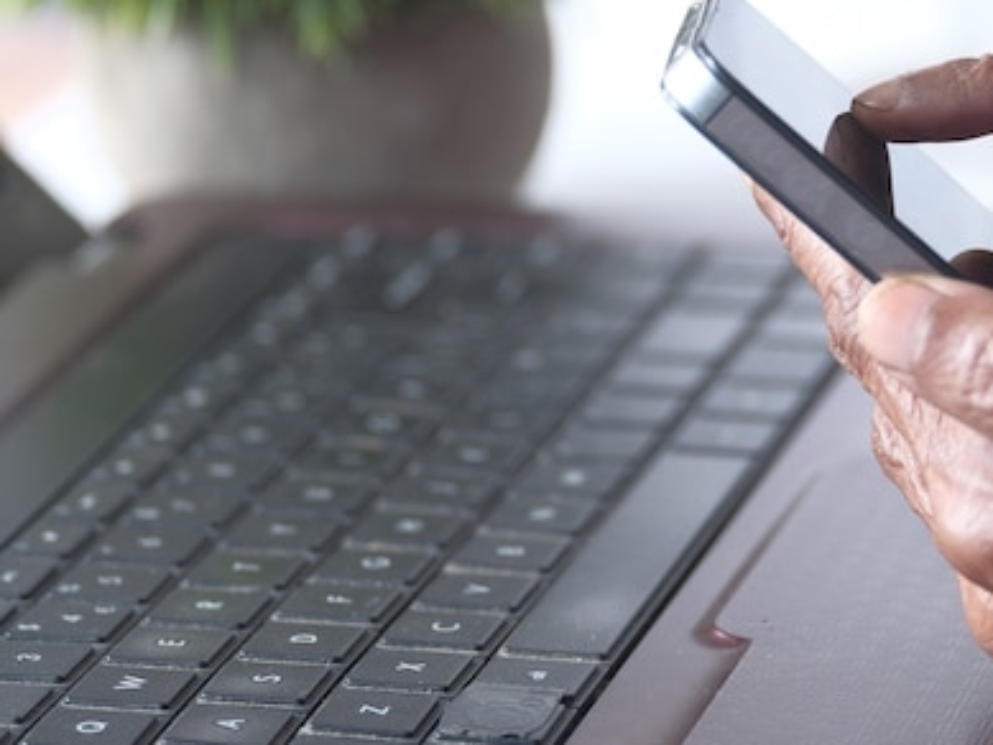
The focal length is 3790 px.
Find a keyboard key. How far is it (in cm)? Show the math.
Pixel: (629, 557)
Edges: (539, 651), (721, 457)
Apparent size = sqrt((721 - 539)**2 + (651 - 457)**2) = 266 px
Physical size ~ 5.9 cm
Distance from the camera = focal length * physical size / apparent size = 3790 * 5.9 / 266 = 84.1 cm
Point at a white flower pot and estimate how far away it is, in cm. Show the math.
Pixel: (333, 113)
Edges: (98, 118), (547, 103)
Apparent size = sqrt((547 - 98)**2 + (118 - 103)**2) = 449 px
Physical size ~ 13.0 cm
Distance from the camera = focal length * physical size / apparent size = 3790 * 13.0 / 449 = 109.7 cm
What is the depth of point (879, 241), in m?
0.724
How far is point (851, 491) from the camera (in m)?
0.876
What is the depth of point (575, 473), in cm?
89.3
